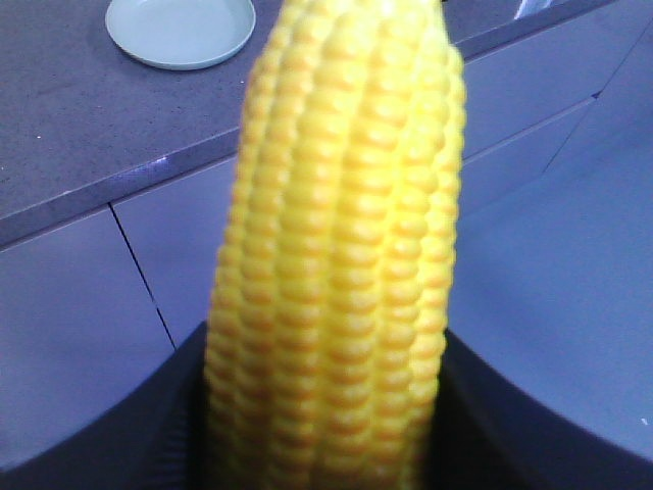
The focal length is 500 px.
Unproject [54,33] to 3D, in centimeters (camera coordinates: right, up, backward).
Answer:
(-35.2, 25.4, -68.5)

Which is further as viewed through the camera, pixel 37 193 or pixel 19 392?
pixel 19 392

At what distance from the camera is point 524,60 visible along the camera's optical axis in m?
0.915

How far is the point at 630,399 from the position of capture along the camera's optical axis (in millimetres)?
1355

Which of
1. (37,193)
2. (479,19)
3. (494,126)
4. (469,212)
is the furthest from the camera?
(469,212)

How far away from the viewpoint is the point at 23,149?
1.882ft

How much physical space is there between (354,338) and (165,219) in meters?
0.631

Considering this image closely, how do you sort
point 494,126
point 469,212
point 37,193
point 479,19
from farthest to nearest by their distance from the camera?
point 469,212
point 494,126
point 479,19
point 37,193

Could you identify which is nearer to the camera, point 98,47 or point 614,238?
point 98,47

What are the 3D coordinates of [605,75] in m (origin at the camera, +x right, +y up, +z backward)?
(0.702, 0.351, -1.220)

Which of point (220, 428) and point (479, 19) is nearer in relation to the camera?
point (220, 428)

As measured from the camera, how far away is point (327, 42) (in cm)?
8.6

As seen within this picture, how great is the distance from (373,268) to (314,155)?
2.2 centimetres

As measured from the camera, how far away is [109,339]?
0.840 metres

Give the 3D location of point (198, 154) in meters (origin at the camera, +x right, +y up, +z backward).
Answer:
(-0.142, 0.081, -0.614)

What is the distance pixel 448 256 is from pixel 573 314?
158.6 centimetres

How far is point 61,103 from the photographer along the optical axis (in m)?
0.617

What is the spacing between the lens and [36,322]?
69.2cm

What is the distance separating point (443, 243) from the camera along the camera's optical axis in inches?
3.73

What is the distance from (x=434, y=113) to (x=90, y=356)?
88.9 cm

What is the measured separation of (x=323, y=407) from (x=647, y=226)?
6.353ft

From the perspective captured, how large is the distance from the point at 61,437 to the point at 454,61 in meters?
1.194

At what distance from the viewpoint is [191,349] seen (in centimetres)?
10.2
